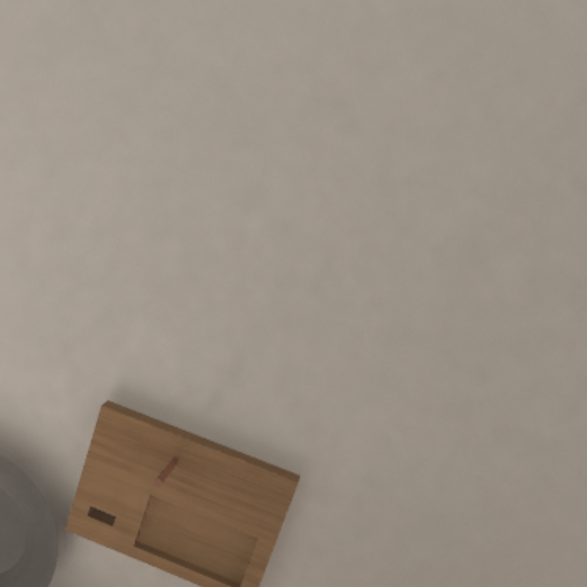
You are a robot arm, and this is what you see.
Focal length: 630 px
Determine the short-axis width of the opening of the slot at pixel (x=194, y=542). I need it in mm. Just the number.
46
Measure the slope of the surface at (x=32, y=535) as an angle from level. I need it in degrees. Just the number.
23
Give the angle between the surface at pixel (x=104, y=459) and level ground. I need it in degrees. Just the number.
0
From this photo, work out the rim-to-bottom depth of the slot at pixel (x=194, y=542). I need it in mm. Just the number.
8
